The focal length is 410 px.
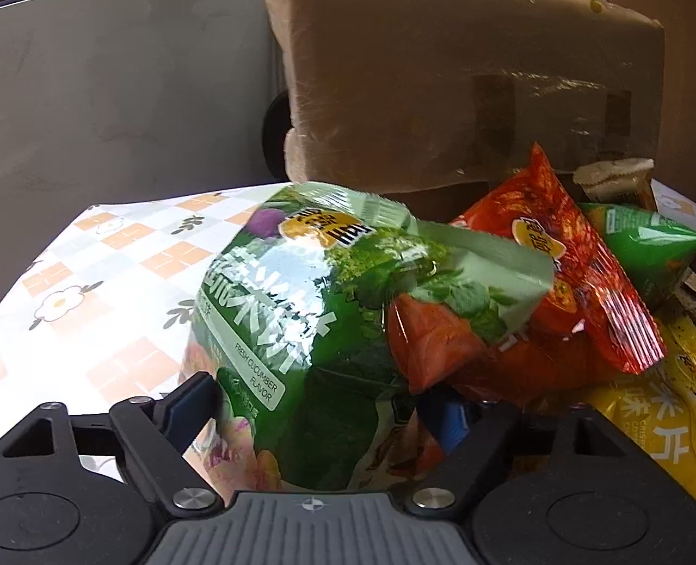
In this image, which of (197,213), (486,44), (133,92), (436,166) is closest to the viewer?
(486,44)

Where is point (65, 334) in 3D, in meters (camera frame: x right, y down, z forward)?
(-0.225, 0.042, 0.269)

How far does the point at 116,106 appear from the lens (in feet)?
3.186

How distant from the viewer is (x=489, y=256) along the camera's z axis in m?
0.116

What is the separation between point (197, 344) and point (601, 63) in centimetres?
31.6

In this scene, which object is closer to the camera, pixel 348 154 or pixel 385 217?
pixel 385 217

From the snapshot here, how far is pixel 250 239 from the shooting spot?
137 millimetres

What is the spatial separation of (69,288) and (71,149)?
828 millimetres

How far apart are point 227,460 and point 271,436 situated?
0.027m

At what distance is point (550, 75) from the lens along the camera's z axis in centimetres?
23.1

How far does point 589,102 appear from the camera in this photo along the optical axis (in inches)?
9.63

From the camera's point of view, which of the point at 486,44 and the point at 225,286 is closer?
the point at 225,286

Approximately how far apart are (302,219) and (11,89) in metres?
1.073

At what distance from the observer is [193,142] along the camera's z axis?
4.163 ft

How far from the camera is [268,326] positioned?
0.113 metres

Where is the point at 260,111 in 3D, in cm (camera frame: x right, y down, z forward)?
(-34.0, -67.8, 150.0)

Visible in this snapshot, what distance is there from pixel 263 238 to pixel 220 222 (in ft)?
1.008

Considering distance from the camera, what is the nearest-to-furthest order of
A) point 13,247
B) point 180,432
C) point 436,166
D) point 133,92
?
point 180,432 → point 436,166 → point 13,247 → point 133,92

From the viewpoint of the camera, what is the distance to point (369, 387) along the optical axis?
0.106m

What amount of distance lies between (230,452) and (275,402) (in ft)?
0.101

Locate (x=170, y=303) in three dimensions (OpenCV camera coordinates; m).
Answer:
(-0.138, 0.017, 0.298)

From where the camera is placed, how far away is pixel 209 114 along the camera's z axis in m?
1.291
